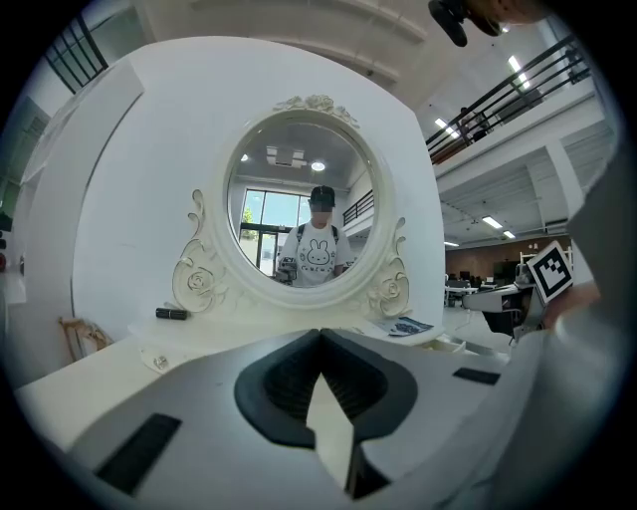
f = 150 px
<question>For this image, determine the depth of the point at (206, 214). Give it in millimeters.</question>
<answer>308 mm.</answer>
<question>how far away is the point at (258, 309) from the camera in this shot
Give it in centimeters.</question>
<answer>32.9 cm.</answer>
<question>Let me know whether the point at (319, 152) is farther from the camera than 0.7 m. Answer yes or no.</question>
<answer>No.</answer>
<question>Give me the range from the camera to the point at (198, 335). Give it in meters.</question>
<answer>0.233 m.</answer>
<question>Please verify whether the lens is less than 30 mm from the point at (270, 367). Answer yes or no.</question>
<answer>No.</answer>
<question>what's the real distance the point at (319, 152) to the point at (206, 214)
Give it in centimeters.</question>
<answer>38.5 cm.</answer>
